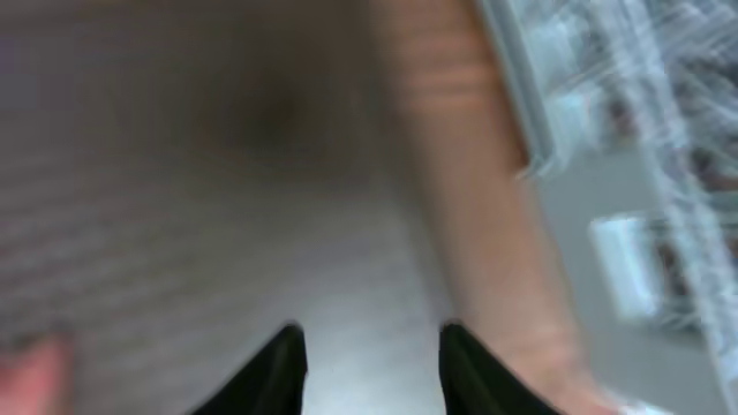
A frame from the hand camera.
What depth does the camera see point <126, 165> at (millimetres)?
216 millimetres
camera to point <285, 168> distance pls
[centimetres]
23.0 centimetres
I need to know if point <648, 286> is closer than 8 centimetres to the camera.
No
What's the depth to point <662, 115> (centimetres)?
16.2 centimetres
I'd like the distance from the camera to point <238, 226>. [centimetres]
22.3 centimetres
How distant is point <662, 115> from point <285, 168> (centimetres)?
19.3 centimetres
